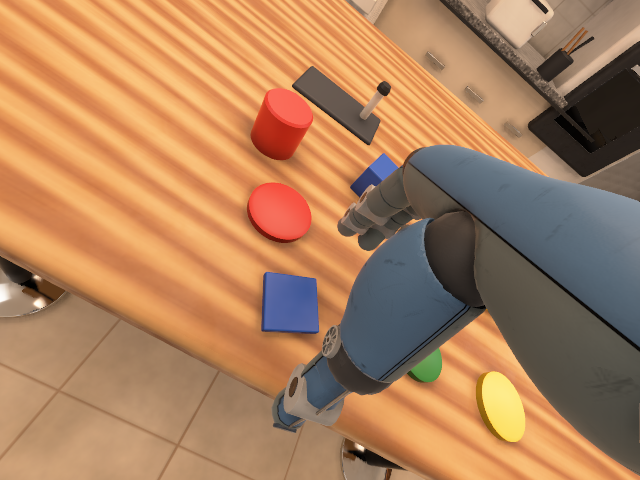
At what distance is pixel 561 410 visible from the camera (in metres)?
0.077

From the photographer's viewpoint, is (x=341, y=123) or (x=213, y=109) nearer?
(x=213, y=109)

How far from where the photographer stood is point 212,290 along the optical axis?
0.989ft

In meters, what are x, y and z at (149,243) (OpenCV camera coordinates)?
(-0.171, 0.004, 0.293)

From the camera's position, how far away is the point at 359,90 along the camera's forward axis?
2.110 feet

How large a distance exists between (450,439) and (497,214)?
375 mm

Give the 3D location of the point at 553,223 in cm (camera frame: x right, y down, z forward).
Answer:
(6.3, -0.4, 7.9)

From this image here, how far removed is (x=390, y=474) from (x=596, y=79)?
8.046ft

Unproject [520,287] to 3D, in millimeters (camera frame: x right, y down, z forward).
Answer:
(54, 13, 79)

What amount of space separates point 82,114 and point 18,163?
86mm

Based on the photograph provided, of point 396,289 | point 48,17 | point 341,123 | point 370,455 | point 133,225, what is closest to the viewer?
point 396,289

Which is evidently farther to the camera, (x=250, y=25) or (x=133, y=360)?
(x=133, y=360)

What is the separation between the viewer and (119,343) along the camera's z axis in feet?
3.315

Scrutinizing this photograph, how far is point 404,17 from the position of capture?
1914 mm

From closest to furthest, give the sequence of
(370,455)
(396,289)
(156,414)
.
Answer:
(396,289) < (156,414) < (370,455)

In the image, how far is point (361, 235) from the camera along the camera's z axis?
32.4cm

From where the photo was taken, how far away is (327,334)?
0.158m

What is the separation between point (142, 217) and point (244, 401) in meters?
1.035

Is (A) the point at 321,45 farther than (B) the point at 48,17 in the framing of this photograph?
Yes

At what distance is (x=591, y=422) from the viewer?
69mm

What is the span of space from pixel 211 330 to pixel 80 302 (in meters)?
1.033

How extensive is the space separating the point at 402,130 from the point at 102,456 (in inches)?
48.78

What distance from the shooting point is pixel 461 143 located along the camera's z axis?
77.8 cm
